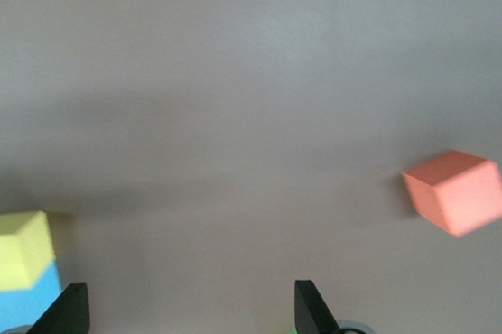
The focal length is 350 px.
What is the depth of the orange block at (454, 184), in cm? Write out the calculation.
Actual size ≈ 8.6 cm
Opposite edges: (441, 154), (474, 229)
Size in the image = sqrt((474 - 441)^2 + (229 - 154)^2) = 82 px
Depth = focal length * actual size / size in the image = 350 * 8.6 / 82 = 36.7 cm
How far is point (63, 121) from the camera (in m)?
0.368
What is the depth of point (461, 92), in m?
0.382
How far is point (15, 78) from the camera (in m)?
0.355
